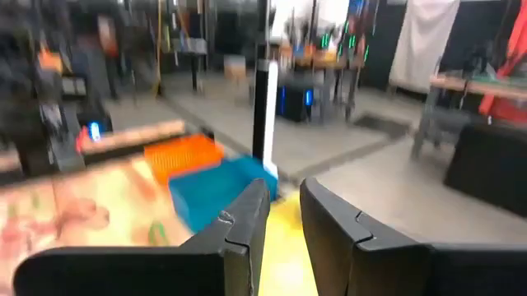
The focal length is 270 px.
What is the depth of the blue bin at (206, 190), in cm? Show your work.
True size ≈ 18.9 cm
Opposite edges: (175, 209), (266, 172)
Size in the image = √((266 − 175)² + (209 − 172)²) = 98 px
Distance from the camera = focal length × true size ÷ size in the image = 270 × 18.9 ÷ 98 = 52.1 cm
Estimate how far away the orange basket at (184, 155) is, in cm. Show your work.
True size ≈ 15.4 cm
Opposite edges: (151, 167), (214, 143)
Size in the image = √((214 − 151)² + (167 − 143)²) = 67 px
Distance from the camera = focal length × true size ÷ size in the image = 270 × 15.4 ÷ 67 = 62.1 cm
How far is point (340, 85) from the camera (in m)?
3.638
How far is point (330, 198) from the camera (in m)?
0.084
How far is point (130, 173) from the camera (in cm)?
57.4
